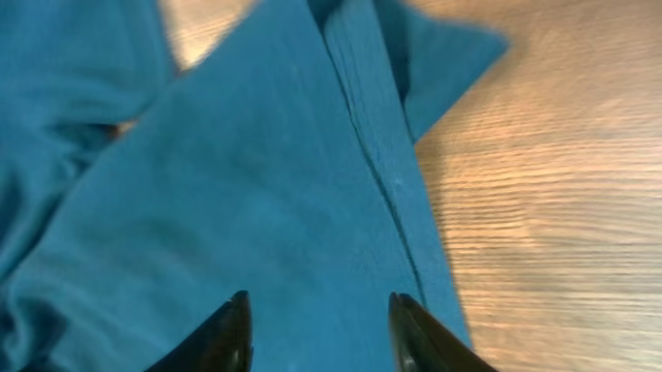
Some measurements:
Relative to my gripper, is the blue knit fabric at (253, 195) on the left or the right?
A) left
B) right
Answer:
A
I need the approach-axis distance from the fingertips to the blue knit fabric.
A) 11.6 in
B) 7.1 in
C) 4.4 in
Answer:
C
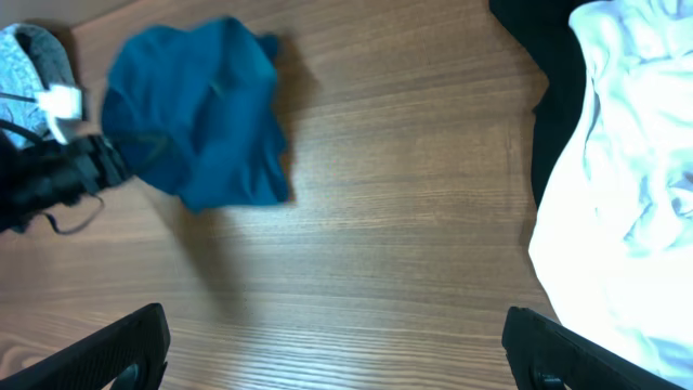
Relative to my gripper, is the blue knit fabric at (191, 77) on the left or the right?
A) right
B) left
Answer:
B
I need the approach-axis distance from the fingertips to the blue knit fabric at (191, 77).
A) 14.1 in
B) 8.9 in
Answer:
A
